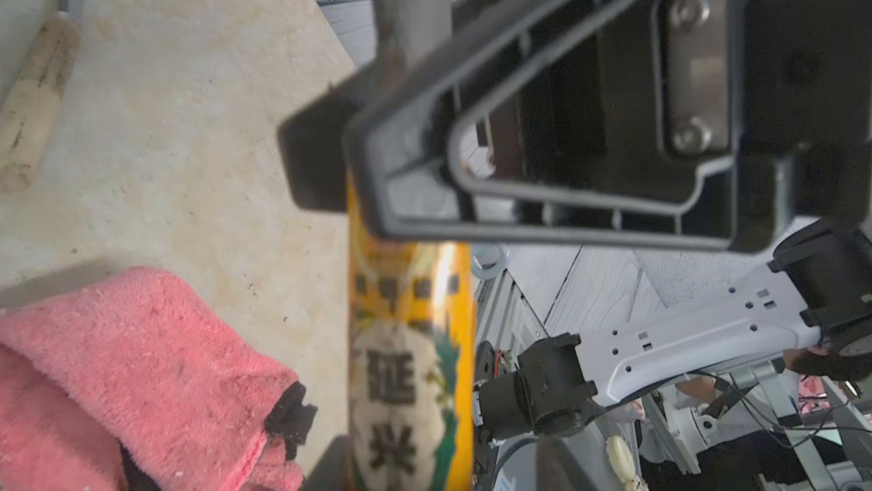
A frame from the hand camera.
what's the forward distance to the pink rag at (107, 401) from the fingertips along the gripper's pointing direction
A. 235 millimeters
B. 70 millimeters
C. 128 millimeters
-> B
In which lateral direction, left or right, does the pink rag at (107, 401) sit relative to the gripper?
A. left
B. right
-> A
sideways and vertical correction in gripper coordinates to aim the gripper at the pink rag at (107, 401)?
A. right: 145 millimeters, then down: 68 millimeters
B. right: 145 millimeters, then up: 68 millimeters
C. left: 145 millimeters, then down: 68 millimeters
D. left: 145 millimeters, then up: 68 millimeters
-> C
